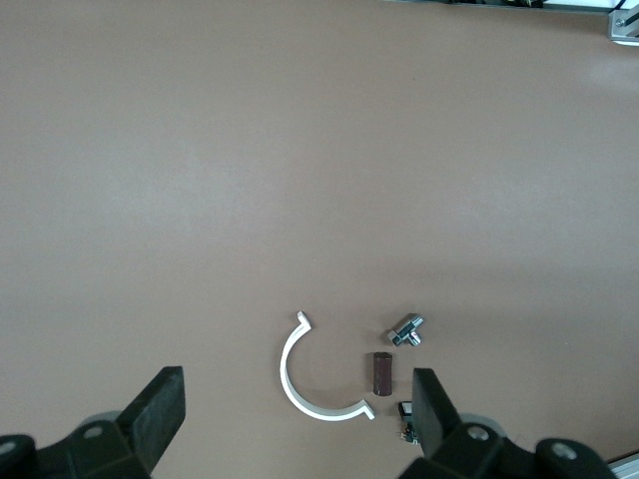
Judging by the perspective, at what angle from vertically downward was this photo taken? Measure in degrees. About 2°.
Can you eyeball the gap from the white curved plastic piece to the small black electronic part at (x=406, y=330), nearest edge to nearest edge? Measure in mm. About 93 mm.
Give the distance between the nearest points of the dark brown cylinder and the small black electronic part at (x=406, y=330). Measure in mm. About 16 mm.
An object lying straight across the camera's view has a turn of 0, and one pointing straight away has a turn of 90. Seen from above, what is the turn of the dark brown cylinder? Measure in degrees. About 90°.
